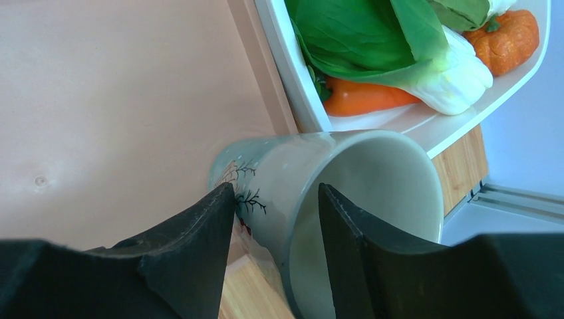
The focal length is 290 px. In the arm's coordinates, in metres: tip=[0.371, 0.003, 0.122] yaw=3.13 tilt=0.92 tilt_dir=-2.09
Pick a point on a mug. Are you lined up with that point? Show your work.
Mug: pixel (372, 163)
Where the gripper would land if lowered vertically: (217, 172)
Error right in the image ≈ 0.053 m
Error up in the image ≈ 0.014 m
Image right, in the arm's axes = (cos(yaw), sin(yaw)) = (cos(3.13), sin(3.13)) = (-1.000, 0.012)
Image up, in the arm's axes = (-sin(yaw), cos(yaw)) = (-0.012, -1.000)
Move = error right × image right + error up × image up = 0.053 × (-1.000, 0.012) + 0.014 × (-0.012, -1.000) = (-0.053, -0.013) m
Goal = tip + move = (0.371, 0.003) + (-0.053, -0.013) = (0.318, -0.010) m
Length of the move = √((-0.053)² + (-0.013)²) = 0.055 m
Lined up (within 0.02 m)? 0.055 ≥ 0.02, so no
